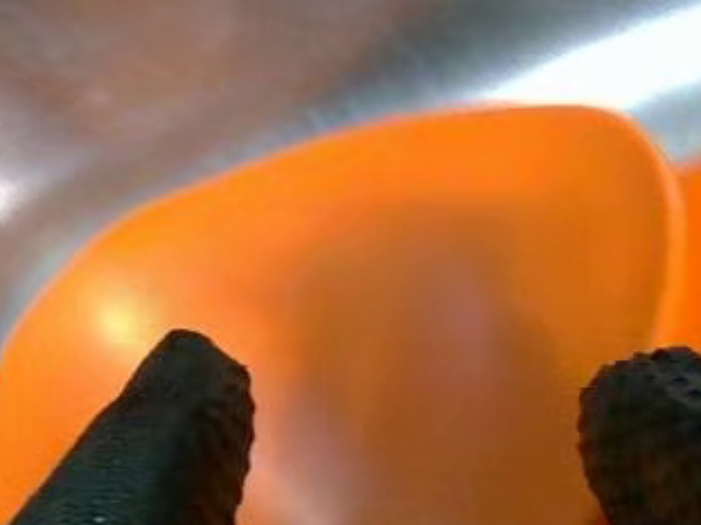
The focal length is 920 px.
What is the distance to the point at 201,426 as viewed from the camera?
8.1cm

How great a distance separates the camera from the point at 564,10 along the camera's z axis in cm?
26.5

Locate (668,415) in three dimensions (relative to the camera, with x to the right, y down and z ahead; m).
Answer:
(0.030, 0.014, 0.083)

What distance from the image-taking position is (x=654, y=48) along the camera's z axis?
26.6 centimetres

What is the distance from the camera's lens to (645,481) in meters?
0.086

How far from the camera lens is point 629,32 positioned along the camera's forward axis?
0.874 ft

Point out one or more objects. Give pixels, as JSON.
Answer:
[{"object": "orange plate", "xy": [388, 348]}]

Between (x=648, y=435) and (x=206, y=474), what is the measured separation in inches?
1.68

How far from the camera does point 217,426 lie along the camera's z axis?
0.084m

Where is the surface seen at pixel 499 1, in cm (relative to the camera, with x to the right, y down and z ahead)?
(4.3, -7.5, 26.2)

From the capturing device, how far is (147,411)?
81mm

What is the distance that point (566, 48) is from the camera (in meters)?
0.270
